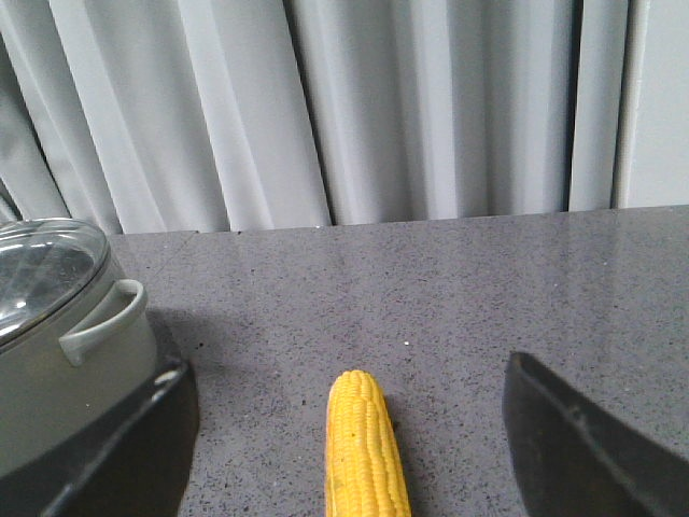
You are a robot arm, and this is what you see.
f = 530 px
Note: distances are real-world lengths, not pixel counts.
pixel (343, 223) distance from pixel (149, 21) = 0.356 m
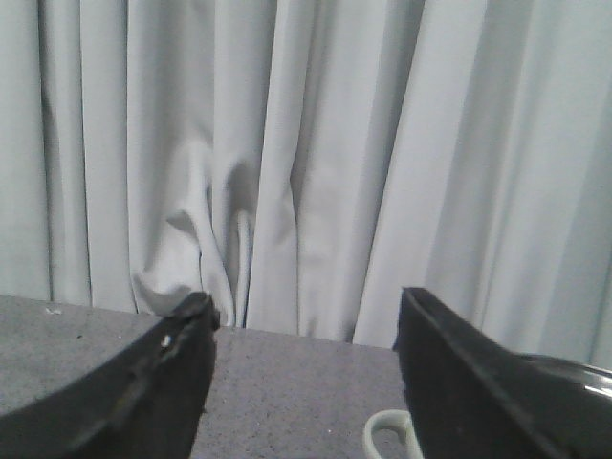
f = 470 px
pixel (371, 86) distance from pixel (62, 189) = 0.461 m
